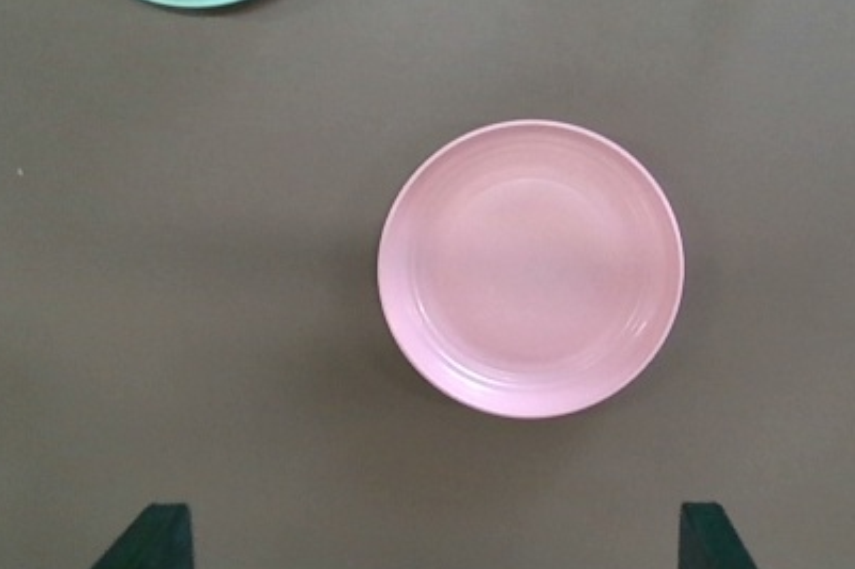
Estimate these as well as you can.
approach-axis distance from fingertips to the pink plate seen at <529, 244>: 39 centimeters
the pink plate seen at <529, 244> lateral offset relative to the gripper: right: 4 centimeters
